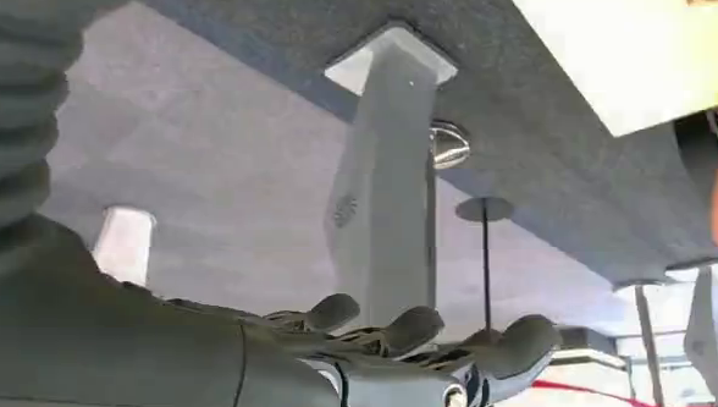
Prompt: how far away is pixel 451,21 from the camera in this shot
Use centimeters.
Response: Approximately 142 centimeters

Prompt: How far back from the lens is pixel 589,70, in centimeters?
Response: Approximately 47 centimeters

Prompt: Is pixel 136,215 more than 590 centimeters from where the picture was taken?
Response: No

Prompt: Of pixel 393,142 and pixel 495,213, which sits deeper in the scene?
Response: Pixel 495,213

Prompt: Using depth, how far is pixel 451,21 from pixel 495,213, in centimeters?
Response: Approximately 131 centimeters

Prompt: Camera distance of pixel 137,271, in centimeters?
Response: Approximately 263 centimeters

